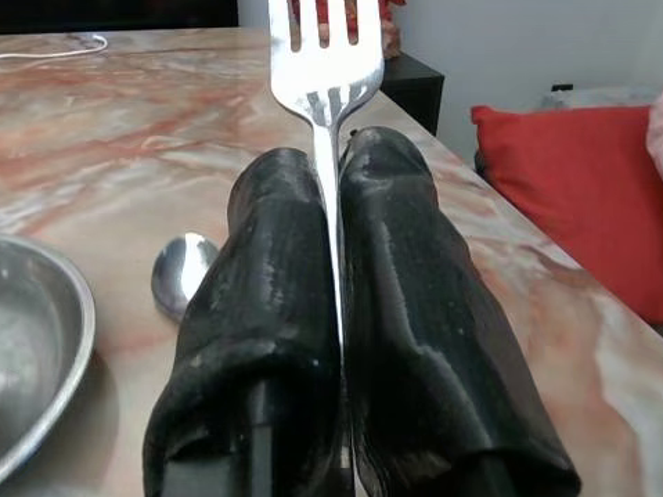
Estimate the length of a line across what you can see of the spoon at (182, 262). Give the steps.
True span ≈ 4.8 cm
Endpoints: (158, 308), (199, 234)
Apparent span = sqrt((199 - 158)^2 + (308 - 234)^2) = 85 px
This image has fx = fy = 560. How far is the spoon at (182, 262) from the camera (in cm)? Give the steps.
Distance from the camera = focal length * true span / apparent span = 560 * 4.8 / 85 = 31.6 cm
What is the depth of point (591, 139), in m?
0.837
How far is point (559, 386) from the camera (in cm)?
26.2
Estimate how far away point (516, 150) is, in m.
0.846
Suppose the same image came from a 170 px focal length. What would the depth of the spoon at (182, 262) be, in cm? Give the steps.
Distance from the camera = focal length * true span / apparent span = 170 * 4.8 / 85 = 9.6 cm
